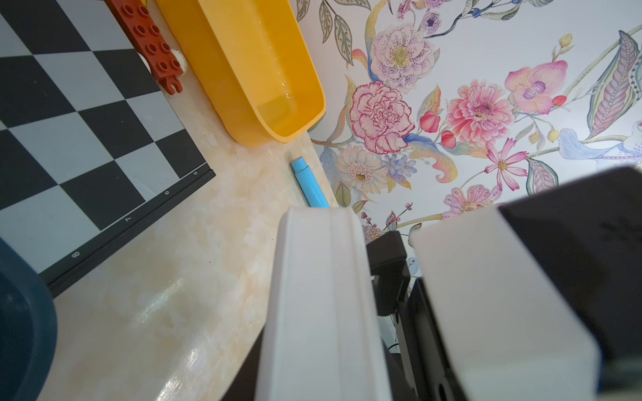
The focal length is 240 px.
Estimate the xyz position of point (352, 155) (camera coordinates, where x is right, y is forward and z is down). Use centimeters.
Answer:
(7.8, 59.8, -10.6)

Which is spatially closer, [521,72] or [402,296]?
[402,296]

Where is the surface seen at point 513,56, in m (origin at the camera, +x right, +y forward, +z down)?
(0.343, 0.422, -0.241)

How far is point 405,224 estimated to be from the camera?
640 mm

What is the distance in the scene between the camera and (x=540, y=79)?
426 millimetres

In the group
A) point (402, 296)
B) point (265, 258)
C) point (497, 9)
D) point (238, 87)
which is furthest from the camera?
point (497, 9)

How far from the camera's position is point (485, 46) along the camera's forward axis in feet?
1.41

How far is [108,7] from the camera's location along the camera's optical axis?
20.4cm

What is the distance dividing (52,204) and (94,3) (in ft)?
0.50

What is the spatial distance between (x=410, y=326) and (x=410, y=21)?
0.50 m

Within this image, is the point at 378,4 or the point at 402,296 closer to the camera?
the point at 402,296

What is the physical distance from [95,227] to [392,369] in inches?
7.70

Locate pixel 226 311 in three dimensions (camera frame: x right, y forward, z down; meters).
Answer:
(-0.107, 0.275, 0.116)

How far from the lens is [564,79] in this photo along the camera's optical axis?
0.42 m

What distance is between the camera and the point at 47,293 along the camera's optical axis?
11.4 centimetres

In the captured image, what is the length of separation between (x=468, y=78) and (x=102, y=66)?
0.54 meters

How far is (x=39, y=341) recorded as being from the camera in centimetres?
10.8

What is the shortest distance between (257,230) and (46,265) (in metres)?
0.21

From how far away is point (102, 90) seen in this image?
0.18m

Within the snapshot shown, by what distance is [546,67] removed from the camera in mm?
415

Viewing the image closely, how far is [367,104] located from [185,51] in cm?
37.3

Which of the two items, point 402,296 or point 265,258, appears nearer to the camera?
point 402,296

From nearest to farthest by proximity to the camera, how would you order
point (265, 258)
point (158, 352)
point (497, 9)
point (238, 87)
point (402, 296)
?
point (402, 296) < point (158, 352) < point (238, 87) < point (265, 258) < point (497, 9)
